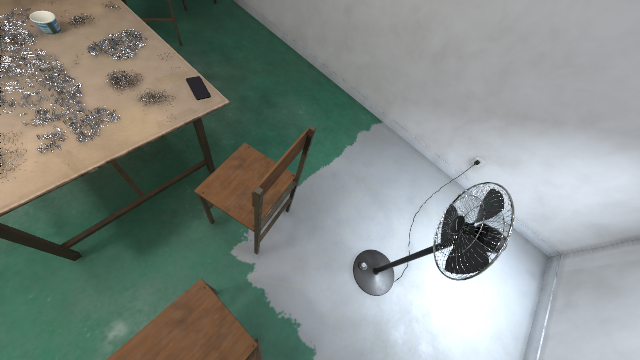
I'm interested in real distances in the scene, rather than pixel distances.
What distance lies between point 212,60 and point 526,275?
3.565m

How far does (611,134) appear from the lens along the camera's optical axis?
1531mm

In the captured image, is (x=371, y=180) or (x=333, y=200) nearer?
(x=333, y=200)

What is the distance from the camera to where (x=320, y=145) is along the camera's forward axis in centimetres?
228.1

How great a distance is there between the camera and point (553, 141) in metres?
1.749

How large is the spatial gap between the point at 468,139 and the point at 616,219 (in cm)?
112.7

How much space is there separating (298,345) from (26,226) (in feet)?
5.880

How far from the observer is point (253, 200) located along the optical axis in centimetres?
93.4

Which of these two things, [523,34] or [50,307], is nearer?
[50,307]

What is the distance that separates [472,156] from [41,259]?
317.0cm

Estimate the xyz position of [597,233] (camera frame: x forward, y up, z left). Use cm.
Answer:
(190.1, -41.8, -216.6)

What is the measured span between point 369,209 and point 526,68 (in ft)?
4.745

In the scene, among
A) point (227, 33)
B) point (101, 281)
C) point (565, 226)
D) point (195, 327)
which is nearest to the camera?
point (195, 327)

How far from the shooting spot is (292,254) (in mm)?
1744

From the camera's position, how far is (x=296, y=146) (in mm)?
1047

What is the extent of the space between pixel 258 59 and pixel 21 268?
8.011 ft

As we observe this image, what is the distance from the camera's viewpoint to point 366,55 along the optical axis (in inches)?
91.51

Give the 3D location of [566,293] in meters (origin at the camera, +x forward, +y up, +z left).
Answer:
(1.879, -0.876, -1.903)

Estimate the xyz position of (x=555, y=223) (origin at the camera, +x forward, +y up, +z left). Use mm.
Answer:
(2066, -369, -1998)

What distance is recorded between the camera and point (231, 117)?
2.201 meters

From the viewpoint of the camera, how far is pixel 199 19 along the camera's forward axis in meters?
2.754

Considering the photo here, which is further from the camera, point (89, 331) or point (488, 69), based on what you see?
point (488, 69)

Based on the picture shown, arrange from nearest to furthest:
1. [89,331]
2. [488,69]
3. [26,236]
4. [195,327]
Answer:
[195,327]
[26,236]
[89,331]
[488,69]
